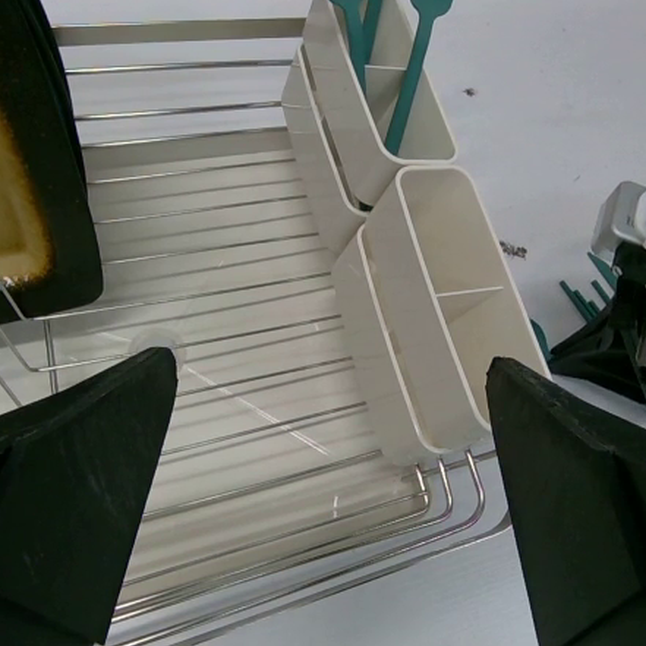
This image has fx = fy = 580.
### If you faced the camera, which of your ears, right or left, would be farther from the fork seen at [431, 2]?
Right

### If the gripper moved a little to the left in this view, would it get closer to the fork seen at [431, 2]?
No

